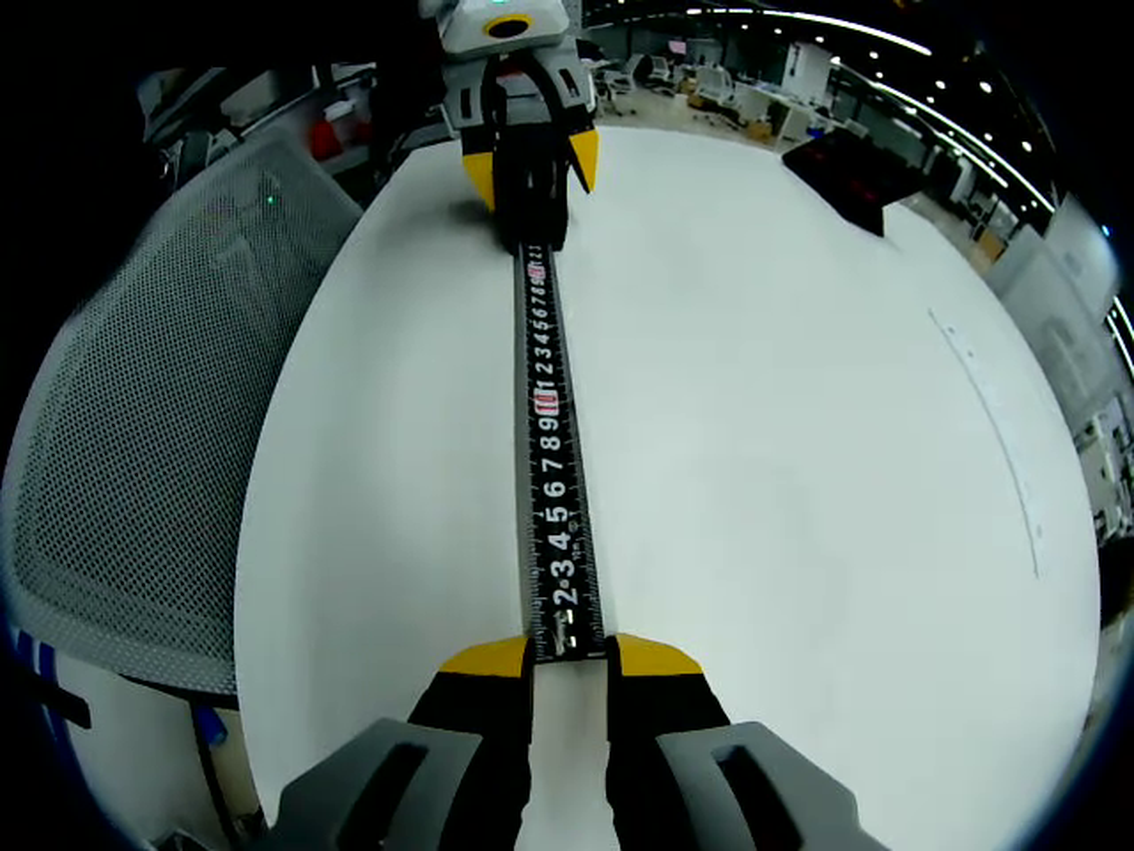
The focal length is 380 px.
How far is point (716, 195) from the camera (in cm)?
28.8
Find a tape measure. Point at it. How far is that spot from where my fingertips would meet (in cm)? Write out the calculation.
Where the fingertips would meet: pixel (581, 621), depth: about 12.5 cm
Tape measure: pixel (564, 610), depth: about 11.7 cm
Ahead = object depth - fingertip depth = 11.7 - 12.5 = -0.8 cm
Right of the fingertips: about -0.6 cm
Down from the fingertips: about -0.9 cm
Distance = sqrt(ahead^2 + right^2 + down^2) = sqrt((-0.8)^2 + (-0.6)^2 + (-0.9)^2) = 1.3 cm
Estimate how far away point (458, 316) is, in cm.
19.7
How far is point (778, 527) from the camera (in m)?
0.144
